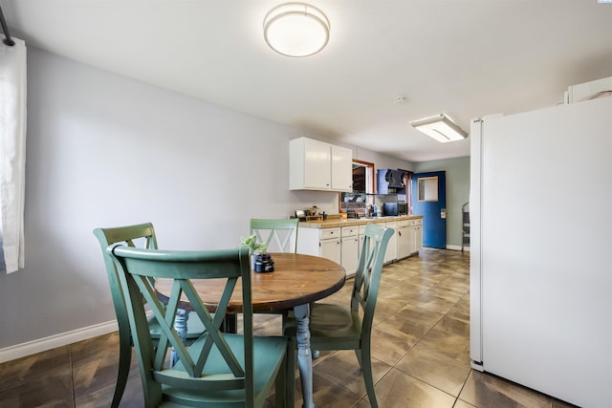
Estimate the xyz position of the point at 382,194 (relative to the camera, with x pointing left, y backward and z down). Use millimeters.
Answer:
(-1755, -5902, -221)

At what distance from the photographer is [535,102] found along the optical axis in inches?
113

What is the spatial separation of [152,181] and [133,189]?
0.19 metres

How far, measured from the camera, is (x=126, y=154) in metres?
2.38

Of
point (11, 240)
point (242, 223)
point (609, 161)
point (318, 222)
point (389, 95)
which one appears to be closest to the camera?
point (609, 161)

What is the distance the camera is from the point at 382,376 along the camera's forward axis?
171cm

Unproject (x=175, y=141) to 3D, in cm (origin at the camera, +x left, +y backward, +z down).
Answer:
(138, -271, -66)

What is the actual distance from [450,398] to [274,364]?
1189 millimetres

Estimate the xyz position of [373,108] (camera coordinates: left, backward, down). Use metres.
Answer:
(-0.83, -3.14, -1.18)

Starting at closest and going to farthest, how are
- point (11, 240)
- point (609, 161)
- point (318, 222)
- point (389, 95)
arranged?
point (609, 161) < point (11, 240) < point (389, 95) < point (318, 222)

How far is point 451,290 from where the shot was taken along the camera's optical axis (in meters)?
3.39

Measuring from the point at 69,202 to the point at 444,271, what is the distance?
5.00 metres

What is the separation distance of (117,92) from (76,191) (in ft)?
3.17

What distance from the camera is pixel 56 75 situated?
2.07 meters

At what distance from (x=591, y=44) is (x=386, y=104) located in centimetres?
161

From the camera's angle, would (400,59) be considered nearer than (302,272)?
No

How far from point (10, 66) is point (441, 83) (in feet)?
11.2

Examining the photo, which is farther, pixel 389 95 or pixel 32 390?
pixel 389 95

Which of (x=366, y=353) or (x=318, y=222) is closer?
(x=366, y=353)

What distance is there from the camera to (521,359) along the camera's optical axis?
62.8 inches

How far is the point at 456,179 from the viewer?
645 cm

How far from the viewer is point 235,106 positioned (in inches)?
122

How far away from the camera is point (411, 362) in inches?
73.3
